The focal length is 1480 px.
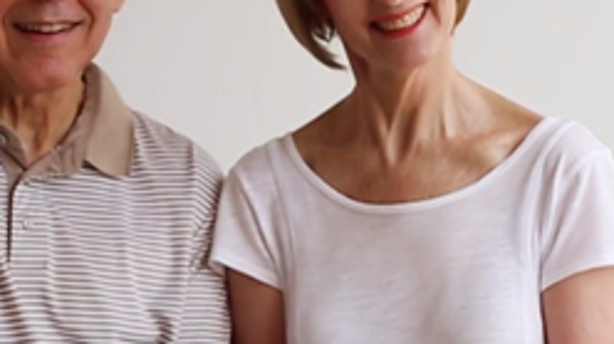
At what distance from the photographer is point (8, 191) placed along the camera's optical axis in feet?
6.24

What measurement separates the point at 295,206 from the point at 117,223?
237 millimetres

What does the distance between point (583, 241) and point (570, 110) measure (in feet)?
4.34

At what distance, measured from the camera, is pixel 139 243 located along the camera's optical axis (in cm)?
195

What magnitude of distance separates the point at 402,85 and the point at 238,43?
1140 millimetres

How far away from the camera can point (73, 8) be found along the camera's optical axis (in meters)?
1.86

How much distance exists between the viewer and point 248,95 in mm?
3027

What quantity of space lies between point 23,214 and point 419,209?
51cm

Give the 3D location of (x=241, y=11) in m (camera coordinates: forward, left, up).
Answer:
(3.02, 0.13, 0.33)

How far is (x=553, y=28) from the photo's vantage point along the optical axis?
3.10 metres

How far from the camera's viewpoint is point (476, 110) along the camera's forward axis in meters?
1.95

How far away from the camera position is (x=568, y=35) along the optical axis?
310 cm

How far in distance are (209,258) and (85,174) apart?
0.67ft

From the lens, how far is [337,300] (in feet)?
6.16

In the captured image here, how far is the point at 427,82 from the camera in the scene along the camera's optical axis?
6.31 feet

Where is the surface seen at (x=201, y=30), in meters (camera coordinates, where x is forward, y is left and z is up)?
(3.01, 0.21, 0.29)

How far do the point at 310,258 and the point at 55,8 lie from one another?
17.9 inches

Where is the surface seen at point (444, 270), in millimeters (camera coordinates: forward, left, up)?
(1845, -168, -122)
